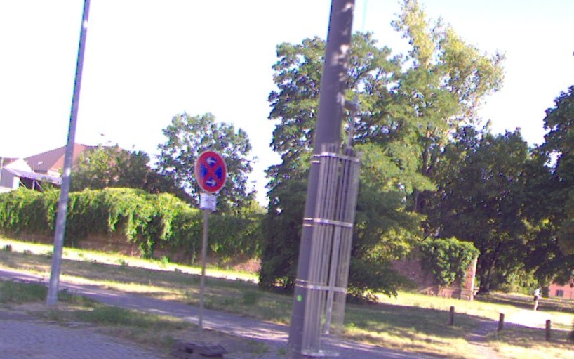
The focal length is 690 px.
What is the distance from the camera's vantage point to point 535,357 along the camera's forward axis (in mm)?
13263

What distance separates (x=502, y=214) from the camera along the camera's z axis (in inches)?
1969

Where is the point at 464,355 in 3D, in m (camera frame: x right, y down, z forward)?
(3.45, 3.27, 12.92)

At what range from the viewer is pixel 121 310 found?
47.4ft

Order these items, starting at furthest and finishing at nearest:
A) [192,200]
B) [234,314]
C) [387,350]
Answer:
[192,200], [234,314], [387,350]

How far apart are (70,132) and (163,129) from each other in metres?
49.1

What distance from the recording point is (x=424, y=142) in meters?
51.4

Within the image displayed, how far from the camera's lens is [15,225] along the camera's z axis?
57098mm

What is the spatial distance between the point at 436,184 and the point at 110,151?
29795 millimetres

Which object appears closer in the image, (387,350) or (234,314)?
(387,350)

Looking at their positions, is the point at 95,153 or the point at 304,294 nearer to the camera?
the point at 304,294

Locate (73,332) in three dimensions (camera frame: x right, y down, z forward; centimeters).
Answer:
(-342, 241, 1169)

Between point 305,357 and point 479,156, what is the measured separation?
4384 cm

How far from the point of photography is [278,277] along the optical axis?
26.4 meters

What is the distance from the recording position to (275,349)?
11.8 meters

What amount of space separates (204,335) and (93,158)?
54.1 m

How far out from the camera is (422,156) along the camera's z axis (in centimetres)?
5571

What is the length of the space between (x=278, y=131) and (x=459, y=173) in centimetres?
1447

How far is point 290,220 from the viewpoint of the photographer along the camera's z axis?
85.8ft

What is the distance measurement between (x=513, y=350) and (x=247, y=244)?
118ft

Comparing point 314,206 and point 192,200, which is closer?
point 314,206

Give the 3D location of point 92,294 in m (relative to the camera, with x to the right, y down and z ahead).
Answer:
(-4.60, 2.71, 17.44)

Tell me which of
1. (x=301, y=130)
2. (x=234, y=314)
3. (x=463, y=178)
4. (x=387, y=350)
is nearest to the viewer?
(x=387, y=350)
